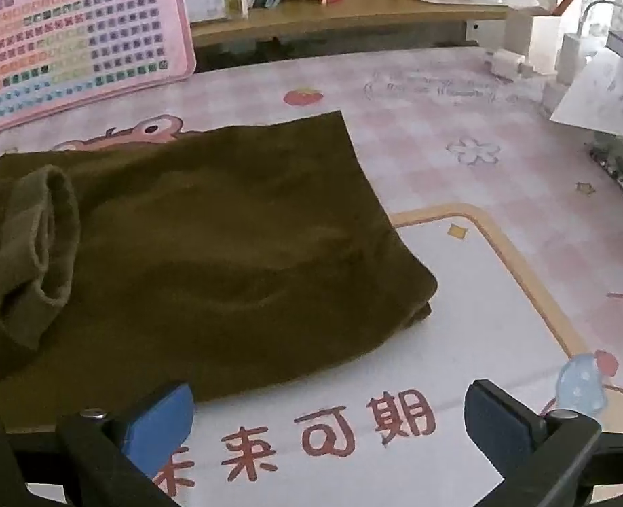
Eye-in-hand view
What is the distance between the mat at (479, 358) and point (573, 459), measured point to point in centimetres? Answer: The mat at (479, 358) and point (573, 459) sit about 18 cm from each other.
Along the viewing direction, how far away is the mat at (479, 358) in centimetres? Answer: The distance between the lens and the mat at (479, 358) is 24 cm.
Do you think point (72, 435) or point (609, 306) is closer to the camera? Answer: Of point (72, 435) and point (609, 306), the shallower in depth is point (72, 435).
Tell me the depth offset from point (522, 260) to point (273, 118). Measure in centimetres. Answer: Point (273, 118) is farther from the camera than point (522, 260) by 15 cm.
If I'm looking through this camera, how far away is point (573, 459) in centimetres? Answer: As far as I can tell, point (573, 459) is 7 cm from the camera.
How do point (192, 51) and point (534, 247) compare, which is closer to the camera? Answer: Between point (192, 51) and point (534, 247), the one more in the foreground is point (534, 247).
